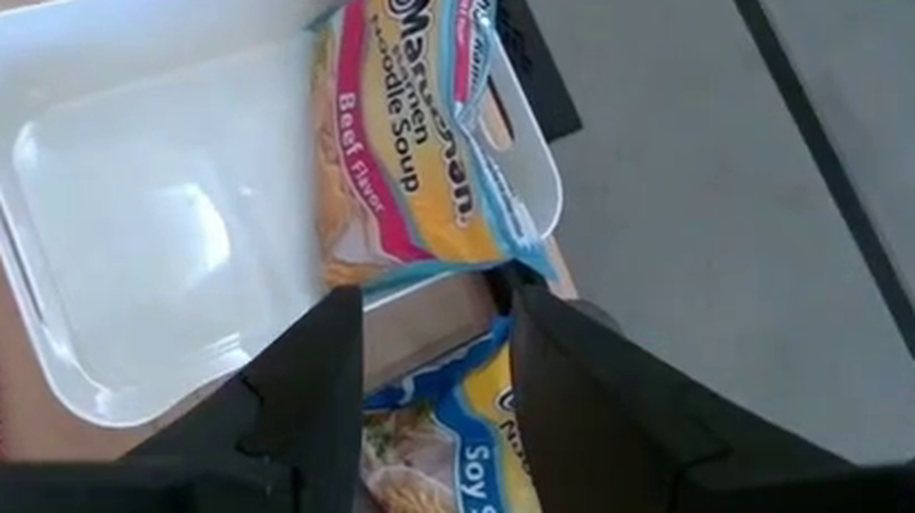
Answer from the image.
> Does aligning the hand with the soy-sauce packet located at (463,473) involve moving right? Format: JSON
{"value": true}
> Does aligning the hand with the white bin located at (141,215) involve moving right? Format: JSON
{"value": false}
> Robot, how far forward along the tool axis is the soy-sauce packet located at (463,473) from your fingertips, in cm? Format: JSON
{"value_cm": 13.0}
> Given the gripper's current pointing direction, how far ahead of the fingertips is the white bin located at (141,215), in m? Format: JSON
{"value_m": 0.188}
